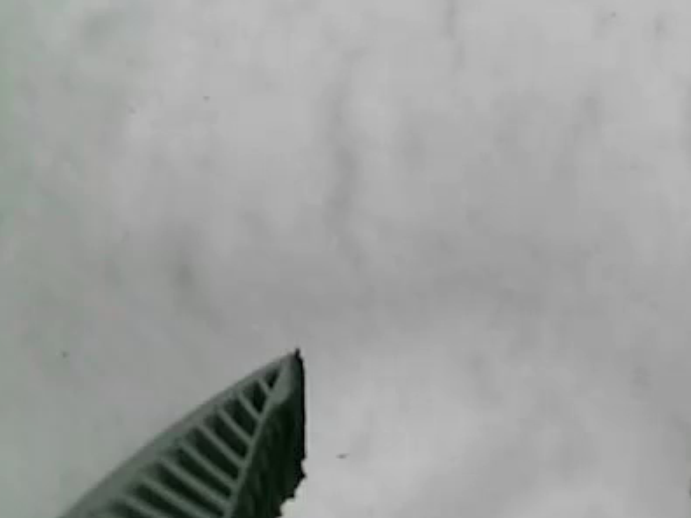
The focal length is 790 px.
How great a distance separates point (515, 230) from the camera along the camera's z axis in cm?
15.5

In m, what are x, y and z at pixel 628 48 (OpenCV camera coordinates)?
(0.055, -0.041, 0.152)

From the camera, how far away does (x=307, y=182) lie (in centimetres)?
15.8

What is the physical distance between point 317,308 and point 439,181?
3.5cm

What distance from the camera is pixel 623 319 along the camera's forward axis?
0.505ft

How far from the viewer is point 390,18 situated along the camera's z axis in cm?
15.6

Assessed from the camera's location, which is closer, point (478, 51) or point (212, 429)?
point (212, 429)

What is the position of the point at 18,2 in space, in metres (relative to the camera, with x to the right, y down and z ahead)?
(-0.067, -0.053, 0.162)

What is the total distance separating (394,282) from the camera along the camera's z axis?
157 mm

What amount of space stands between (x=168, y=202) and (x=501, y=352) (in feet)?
0.24

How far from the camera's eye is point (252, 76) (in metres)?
0.16

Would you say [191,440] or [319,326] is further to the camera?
[319,326]

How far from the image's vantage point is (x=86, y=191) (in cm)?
16.2

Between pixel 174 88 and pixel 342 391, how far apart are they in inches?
2.76

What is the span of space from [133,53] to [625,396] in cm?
11.9

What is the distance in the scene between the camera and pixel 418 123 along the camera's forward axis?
0.16 metres

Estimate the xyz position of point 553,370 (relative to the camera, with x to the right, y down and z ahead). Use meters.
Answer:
(0.041, 0.022, 0.155)

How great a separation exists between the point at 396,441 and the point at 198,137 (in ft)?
0.24

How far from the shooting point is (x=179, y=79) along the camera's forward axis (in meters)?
0.16

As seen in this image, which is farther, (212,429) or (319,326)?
(319,326)

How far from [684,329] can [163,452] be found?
0.10m
